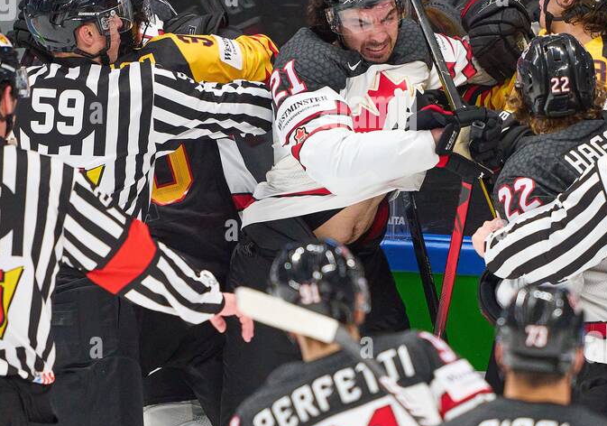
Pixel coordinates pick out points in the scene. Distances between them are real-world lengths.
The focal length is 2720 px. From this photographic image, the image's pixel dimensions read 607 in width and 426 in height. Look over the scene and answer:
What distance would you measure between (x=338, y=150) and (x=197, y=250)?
46.5 inches

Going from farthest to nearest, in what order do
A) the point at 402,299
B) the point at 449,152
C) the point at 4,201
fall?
the point at 402,299
the point at 449,152
the point at 4,201

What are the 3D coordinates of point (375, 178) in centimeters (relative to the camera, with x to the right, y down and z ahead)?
(17, -8, 648)

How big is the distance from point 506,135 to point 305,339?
2014 millimetres

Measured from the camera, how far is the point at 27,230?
17.4 feet

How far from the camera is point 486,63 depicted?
7.23 m

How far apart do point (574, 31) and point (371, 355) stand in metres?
2.07

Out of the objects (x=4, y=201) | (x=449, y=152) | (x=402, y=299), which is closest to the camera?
(x=4, y=201)

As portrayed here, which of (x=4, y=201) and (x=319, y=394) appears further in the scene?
(x=4, y=201)

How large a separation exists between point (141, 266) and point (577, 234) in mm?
901

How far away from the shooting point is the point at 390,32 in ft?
22.5

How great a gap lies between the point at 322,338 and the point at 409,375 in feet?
1.80

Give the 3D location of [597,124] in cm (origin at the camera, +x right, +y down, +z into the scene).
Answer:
(65, -20, 598)

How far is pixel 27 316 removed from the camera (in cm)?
536

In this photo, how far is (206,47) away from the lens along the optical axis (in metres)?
7.05

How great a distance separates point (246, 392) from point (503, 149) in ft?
3.50

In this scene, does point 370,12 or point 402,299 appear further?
point 402,299

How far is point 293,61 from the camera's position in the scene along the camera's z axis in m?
6.72

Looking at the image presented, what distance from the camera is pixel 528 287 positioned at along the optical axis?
4297 millimetres

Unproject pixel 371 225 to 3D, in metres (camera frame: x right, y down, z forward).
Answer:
(0.18, 0.03, 7.19)

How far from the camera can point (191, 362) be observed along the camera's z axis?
7481 millimetres

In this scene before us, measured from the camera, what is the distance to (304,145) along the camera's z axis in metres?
6.49

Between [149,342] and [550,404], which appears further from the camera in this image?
[149,342]
